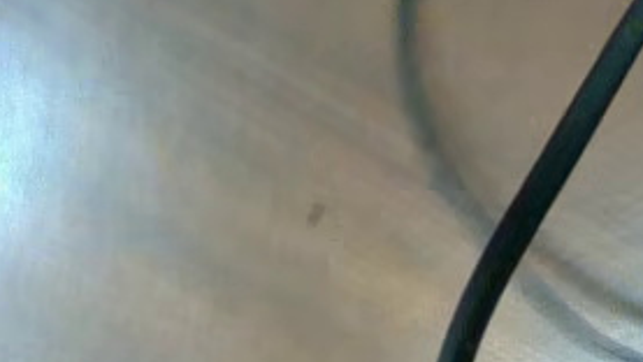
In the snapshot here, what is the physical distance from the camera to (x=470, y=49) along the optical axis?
0.829 feet

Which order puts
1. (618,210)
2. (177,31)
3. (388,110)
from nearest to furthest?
(618,210) → (388,110) → (177,31)

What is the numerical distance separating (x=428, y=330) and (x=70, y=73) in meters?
0.169

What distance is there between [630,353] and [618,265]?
0.033 meters

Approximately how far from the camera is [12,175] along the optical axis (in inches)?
12.87

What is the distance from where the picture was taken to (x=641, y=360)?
9.96 inches

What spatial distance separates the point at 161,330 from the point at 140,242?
3.7cm

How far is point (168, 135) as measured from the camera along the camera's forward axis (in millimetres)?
299

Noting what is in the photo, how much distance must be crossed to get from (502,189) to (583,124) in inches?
1.43

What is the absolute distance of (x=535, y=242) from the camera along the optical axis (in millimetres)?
258

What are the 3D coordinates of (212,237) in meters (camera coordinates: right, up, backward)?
(-0.040, -0.022, -0.301)

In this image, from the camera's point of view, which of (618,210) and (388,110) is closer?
(618,210)

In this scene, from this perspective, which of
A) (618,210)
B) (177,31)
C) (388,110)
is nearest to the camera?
(618,210)

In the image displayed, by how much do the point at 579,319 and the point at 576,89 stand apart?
8.2 cm

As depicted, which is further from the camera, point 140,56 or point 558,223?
point 140,56

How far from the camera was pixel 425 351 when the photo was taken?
281mm

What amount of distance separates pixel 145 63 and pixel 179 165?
4.0cm

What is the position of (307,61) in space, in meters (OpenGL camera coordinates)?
(-0.004, 0.043, -0.274)

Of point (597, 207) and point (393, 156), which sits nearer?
point (597, 207)

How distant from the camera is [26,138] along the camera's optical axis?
0.321 m

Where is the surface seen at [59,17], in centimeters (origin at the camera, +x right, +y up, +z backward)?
(-9.8, 6.3, -30.5)

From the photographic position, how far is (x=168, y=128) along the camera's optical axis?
11.75 inches

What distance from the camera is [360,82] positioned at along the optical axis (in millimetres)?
269
